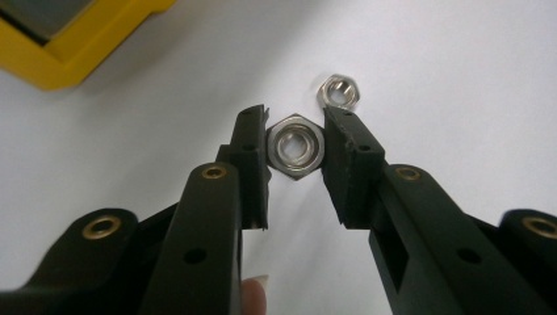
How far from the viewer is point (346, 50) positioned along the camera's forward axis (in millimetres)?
178

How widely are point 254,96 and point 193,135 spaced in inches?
1.65

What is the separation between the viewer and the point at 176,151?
16.1 cm

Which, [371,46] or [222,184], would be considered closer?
[222,184]

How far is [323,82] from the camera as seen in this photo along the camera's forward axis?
173 mm

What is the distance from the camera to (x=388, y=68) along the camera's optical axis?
6.99 inches

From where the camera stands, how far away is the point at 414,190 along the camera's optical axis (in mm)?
73

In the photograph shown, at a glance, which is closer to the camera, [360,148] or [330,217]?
[360,148]

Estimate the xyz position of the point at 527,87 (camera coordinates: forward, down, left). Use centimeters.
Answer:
(18.2, -4.5, -16.0)

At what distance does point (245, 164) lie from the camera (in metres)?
0.084

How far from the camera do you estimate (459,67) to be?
7.13 inches

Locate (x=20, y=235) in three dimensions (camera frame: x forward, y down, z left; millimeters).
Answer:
(148, 41, 135)

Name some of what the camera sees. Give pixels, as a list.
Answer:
- silver hex nut [297,145]

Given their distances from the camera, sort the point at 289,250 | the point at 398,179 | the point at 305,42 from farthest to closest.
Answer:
the point at 305,42 → the point at 289,250 → the point at 398,179

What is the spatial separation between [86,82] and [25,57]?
0.131 ft

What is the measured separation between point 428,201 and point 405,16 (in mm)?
162

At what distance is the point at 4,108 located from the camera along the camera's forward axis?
158 millimetres

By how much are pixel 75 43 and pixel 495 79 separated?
24.6 centimetres
